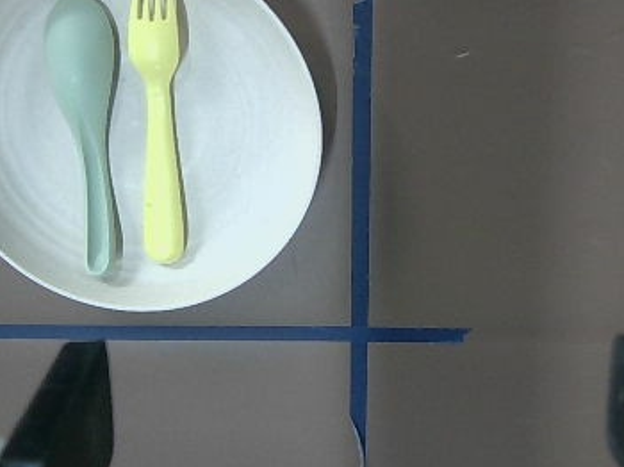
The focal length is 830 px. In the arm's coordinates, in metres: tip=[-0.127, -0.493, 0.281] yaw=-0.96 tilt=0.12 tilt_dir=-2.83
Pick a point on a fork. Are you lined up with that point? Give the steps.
Fork: at (154, 15)
Going straight down, the gripper lands at: (351, 55)
Gap right in the picture: about -0.098 m
Gap up in the picture: about 0.024 m
Picture right, in the arm's axes = (cos(yaw), sin(yaw)) = (cos(-0.96), sin(-0.96)) = (0.574, -0.819)
Picture up, in the arm's axes = (-sin(yaw), cos(yaw)) = (0.819, 0.574)
Move = gap right * picture right + gap up * picture up = -0.098 * (0.574, -0.819) + 0.024 * (0.819, 0.574) = (-0.037, 0.094) m
Goal = tip + move = (-0.127, -0.493) + (-0.037, 0.094) = (-0.164, -0.399) m
Distance to move = sqrt((-0.037)^2 + 0.094^2) = 0.101 m
Lined up (within 0.02 m)? 0.101 >= 0.02, so no
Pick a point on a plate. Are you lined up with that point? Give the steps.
Plate: at (250, 129)
Going straight down, the gripper lands at: (351, 55)
Gap right in the picture: about -0.053 m
Gap up in the picture: about -0.039 m
Picture right, in the arm's axes = (cos(yaw), sin(yaw)) = (cos(-0.96), sin(-0.96)) = (0.574, -0.819)
Picture up, in the arm's axes = (-sin(yaw), cos(yaw)) = (0.819, 0.574)
Move = gap right * picture right + gap up * picture up = -0.053 * (0.574, -0.819) + (-0.039) * (0.819, 0.574) = (-0.062, 0.021) m
Goal = tip + move = (-0.127, -0.493) + (-0.062, 0.021) = (-0.189, -0.472) m
Distance to move = sqrt((-0.062)^2 + 0.021^2) = 0.065 m
Lined up (within 0.02 m)? 0.065 >= 0.02, so no
